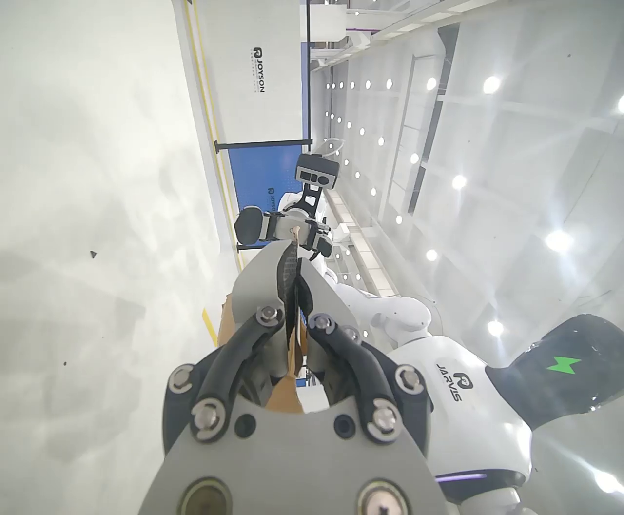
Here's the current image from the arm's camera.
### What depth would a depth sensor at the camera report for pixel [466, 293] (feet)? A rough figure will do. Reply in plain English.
The z-distance from the camera to pixel [466, 293] is 14 ft.

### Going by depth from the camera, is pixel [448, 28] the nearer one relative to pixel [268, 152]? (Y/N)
N

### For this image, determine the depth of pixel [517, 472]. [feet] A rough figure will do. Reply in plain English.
From the lens, pixel [517, 472] is about 1 ft away.

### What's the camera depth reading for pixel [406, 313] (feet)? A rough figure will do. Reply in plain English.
Along the camera's viewing axis, pixel [406, 313] is 2 ft out.

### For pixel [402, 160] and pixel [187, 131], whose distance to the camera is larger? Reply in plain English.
Between pixel [402, 160] and pixel [187, 131], the more distant from the lens is pixel [402, 160].

